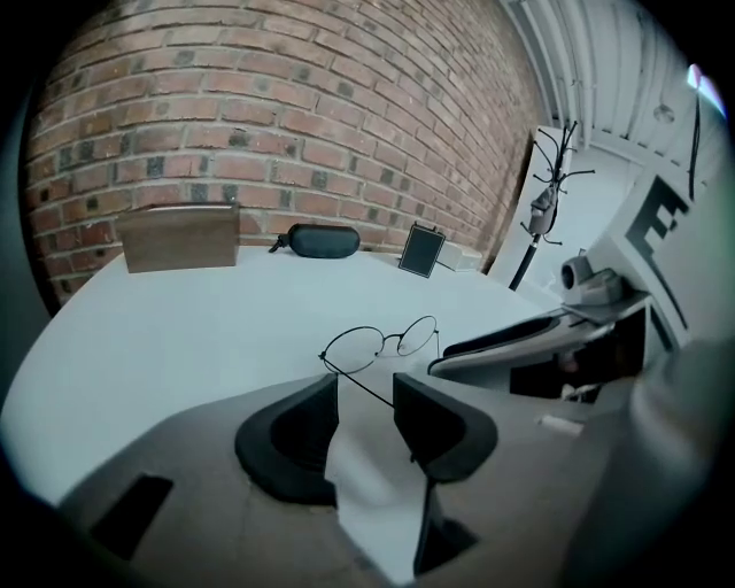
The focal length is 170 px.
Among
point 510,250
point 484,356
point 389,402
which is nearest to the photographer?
point 484,356

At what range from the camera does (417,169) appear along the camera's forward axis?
482 mm

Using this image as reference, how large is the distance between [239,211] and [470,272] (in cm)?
80.4

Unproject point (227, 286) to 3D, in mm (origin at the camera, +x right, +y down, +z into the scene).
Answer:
(-196, -6, 206)

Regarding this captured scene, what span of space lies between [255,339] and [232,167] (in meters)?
0.348

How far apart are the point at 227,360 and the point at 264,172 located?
1.192 feet

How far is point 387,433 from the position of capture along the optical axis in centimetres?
11.4

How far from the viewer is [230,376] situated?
113 millimetres

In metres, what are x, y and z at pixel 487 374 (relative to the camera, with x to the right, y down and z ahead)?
(0.066, 0.047, 0.079)

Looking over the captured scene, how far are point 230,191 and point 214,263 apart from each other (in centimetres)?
16.8

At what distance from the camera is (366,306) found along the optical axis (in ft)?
0.849

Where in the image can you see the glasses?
[358,386]

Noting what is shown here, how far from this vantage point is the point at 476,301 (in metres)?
0.394

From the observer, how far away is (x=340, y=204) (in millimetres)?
423

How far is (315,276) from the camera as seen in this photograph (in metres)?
0.299

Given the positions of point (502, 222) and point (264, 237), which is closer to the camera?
point (264, 237)

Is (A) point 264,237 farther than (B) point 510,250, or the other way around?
(B) point 510,250

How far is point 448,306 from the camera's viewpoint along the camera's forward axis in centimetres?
33.0
